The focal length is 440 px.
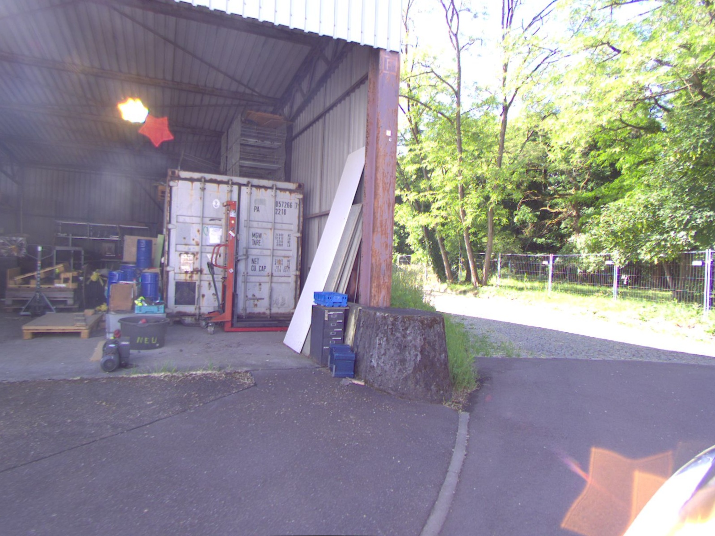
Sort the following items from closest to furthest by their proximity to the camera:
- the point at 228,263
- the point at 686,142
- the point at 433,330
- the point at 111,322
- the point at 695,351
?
the point at 111,322, the point at 228,263, the point at 433,330, the point at 695,351, the point at 686,142

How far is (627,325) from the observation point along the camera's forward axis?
39.5 feet

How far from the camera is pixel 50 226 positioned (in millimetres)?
15974

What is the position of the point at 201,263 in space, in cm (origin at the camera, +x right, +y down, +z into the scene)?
(-274, -8, 757)

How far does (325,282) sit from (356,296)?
0.52m

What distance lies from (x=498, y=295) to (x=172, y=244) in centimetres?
1690

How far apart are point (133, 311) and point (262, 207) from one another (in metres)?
2.86

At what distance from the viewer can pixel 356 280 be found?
6297 millimetres

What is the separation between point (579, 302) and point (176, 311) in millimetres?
14342

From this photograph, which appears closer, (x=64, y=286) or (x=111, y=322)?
(x=111, y=322)

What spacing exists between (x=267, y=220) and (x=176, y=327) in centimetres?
241

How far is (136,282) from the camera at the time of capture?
21.6 ft

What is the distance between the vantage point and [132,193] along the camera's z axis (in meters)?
17.0

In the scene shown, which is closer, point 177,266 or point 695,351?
point 177,266

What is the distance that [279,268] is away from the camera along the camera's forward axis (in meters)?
8.17

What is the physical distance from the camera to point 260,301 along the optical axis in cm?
804

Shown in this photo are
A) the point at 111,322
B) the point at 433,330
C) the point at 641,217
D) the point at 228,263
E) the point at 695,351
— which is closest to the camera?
the point at 111,322

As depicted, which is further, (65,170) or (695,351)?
(65,170)

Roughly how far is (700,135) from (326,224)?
35.6 feet

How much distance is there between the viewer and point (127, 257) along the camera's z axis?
29.7 feet

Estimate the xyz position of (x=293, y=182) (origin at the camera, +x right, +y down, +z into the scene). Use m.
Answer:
(-1.21, -1.54, 8.22)

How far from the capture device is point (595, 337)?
9472 mm

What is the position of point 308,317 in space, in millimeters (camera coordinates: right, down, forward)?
(-693, 663, 6152)
